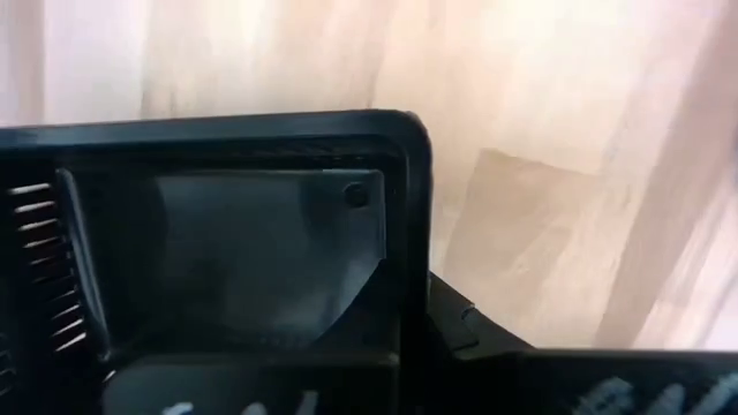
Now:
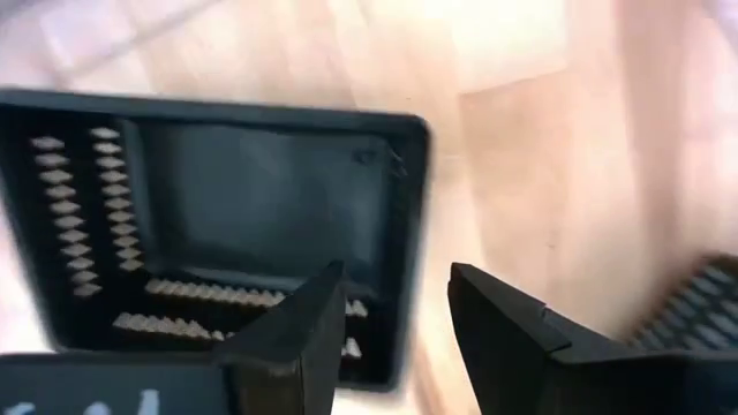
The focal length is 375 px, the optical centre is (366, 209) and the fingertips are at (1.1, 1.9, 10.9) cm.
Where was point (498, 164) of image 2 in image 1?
[486, 237]
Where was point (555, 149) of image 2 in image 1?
[546, 248]
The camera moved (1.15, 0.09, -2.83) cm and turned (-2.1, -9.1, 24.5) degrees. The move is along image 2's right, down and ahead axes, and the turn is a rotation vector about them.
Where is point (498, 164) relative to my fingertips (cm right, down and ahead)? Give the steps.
Match in image 1: (486, 237)
Lens distortion: small
Without the rotation = (486, 237) rotated by (2.1, 9.1, -24.5) degrees = (552, 156)
Shift in x = 552 − 498 = 54 px
Pixels from centre = 552 − 366 = 186 px
Depth = (focal length × move right − pixels from centre × move ahead) / shift = (375 × 1.15 − 186 × (-2.83)) / 54 = (431.25 − (-526.38)) / 54 = 957.63 / 54 = 17.7 cm
Right of the camera = (x − centre x) × depth / focal length = (498 − 366) × 17.7 / 375 = 6.2 cm
Down from the camera = (y − centre y) × depth / focal length = (164 − 209) × 17.7 / 375 = -2.1 cm
Offset = (right, down, depth) − fingertips = (6.2, -2.1, 17.7) − (1.1, 1.9, 10.9) = (5.1, -4.0, 6.8) cm
Between the fingers? no
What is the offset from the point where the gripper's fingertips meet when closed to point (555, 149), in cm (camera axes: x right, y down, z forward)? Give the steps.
Match in image 1: (546, 248)
Lens distortion: small
Without the rotation = (546, 248) rotated by (2.1, 9.1, -24.5) degrees = (621, 139)
Shift in x = 621 − 555 = 66 px
Pixels from centre = 621 − 366 = 255 px
Depth = (focal length × move right − pixels from centre × move ahead) / shift = (375 × 1.15 − 255 × (-2.83)) / 66 = (431.25 − (-721.65)) / 66 = 1152.9 / 66 = 17.5 cm
Right of the camera = (x − centre x) × depth / focal length = (555 − 366) × 17.5 / 375 = 8.8 cm
Down from the camera = (y − centre y) × depth / focal length = (149 − 209) × 17.5 / 375 = -2.8 cm
Offset = (right, down, depth) − fingertips = (8.8, -2.8, 17.5) − (1.1, 1.9, 10.9) = (7.7, -4.7, 6.6) cm
Between the fingers? no
